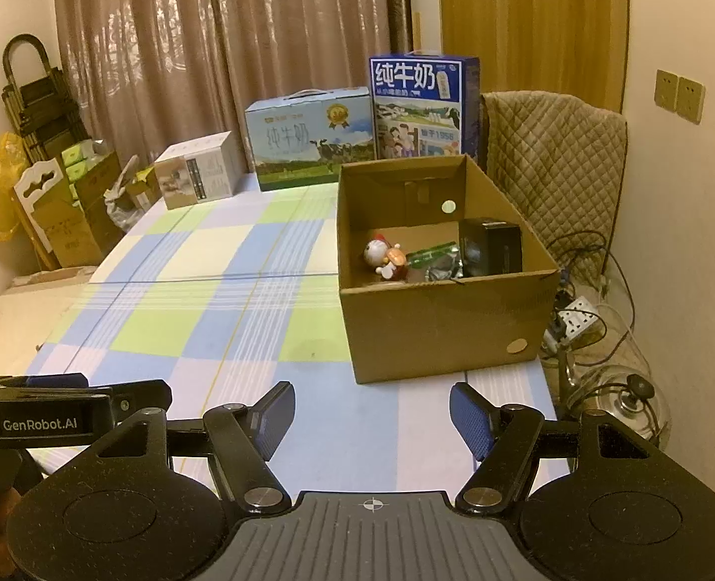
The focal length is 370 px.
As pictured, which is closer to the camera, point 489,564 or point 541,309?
point 489,564

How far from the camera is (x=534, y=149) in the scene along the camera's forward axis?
2.568ft

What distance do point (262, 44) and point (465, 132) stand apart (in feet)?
4.073

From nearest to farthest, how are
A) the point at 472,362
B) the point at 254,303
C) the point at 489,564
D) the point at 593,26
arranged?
1. the point at 489,564
2. the point at 472,362
3. the point at 254,303
4. the point at 593,26

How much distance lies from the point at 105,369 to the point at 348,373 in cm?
36.4

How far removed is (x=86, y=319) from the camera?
1.800ft

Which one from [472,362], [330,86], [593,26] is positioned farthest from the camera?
[330,86]

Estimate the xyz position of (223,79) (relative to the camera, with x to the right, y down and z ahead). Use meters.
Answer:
(-0.617, -0.968, 1.440)

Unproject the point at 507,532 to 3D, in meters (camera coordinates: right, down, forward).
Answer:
(0.023, 0.038, 0.046)

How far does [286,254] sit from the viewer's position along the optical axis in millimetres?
626

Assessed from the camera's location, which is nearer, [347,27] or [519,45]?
[519,45]

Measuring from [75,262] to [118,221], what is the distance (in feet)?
0.928

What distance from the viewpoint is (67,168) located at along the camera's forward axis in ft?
4.130

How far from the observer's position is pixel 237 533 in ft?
0.153

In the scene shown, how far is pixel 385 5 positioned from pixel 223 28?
0.711 meters

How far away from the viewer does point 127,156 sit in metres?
1.695

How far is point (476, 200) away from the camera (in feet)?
1.862

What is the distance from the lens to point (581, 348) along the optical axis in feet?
2.511

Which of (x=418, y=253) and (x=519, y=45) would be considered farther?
(x=519, y=45)

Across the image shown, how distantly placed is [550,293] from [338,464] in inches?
10.39

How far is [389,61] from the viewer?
0.685m

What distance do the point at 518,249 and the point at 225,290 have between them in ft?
1.404

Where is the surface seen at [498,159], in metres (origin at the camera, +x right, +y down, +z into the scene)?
(0.333, -0.313, 0.809)
